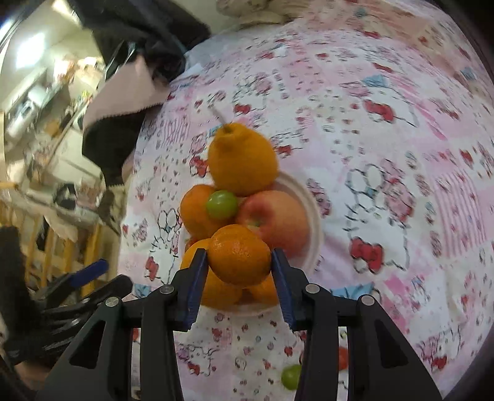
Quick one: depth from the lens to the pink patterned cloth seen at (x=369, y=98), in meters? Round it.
0.22 meters
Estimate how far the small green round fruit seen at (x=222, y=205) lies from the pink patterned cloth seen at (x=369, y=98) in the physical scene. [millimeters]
290 millimeters
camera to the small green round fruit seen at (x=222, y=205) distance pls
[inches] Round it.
8 inches
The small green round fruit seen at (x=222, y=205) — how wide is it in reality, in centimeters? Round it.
3 centimeters
